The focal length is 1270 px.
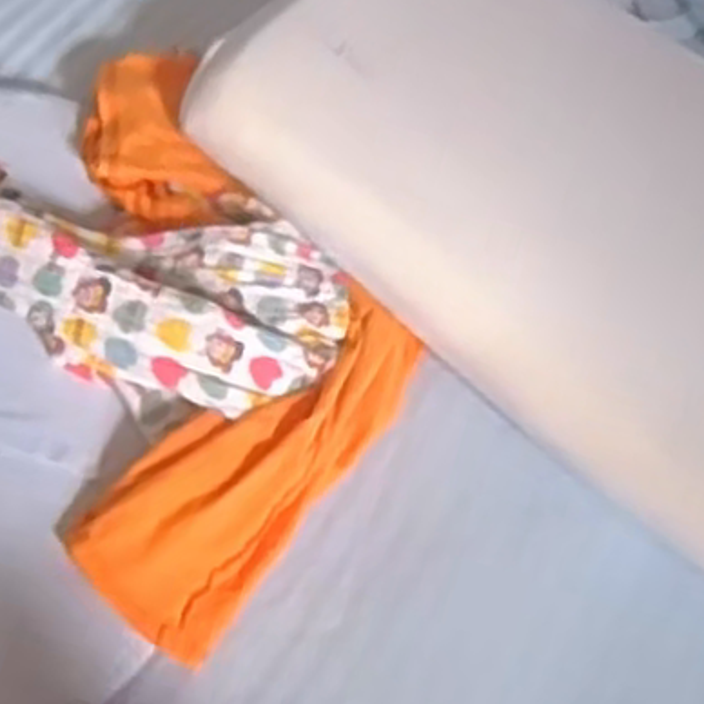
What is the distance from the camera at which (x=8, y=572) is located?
834mm

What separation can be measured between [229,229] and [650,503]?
1.204 feet

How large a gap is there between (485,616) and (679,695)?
14.1 centimetres

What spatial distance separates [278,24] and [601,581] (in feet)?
1.606

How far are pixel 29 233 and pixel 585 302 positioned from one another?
0.411m

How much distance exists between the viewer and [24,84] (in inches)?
41.15

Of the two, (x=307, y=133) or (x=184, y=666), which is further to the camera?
(x=307, y=133)

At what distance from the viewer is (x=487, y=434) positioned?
3.190ft

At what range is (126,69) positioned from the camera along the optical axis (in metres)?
1.026

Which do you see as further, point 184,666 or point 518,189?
point 518,189

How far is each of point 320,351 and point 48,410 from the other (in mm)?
194

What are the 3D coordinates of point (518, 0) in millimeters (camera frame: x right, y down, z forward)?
(132, -281, 1010)

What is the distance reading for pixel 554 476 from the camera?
959mm

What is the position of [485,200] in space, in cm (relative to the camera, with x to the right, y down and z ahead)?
(10.0, -11.5, 96.1)

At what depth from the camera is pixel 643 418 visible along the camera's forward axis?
953mm

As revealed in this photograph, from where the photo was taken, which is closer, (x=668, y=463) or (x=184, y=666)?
(x=184, y=666)

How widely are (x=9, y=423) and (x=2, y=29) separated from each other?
430 mm

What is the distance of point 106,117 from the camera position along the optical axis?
38.83 inches

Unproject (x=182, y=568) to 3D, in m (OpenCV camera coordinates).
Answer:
(-0.111, 0.140, 0.832)

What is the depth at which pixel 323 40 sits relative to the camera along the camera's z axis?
0.984 metres

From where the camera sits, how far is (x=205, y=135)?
0.971m
